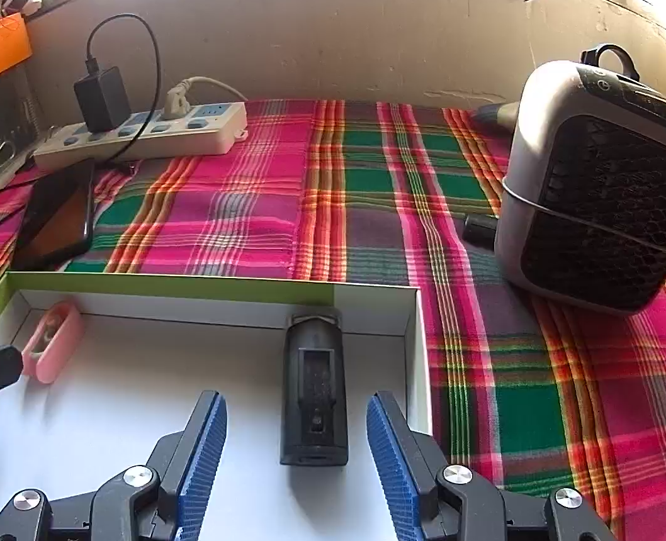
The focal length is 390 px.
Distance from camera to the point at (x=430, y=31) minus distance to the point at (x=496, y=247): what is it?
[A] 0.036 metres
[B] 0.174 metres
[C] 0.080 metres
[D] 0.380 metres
[B]

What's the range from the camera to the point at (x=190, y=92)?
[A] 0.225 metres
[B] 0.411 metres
[B]

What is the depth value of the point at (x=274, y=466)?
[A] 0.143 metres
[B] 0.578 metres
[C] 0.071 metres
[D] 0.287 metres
[A]

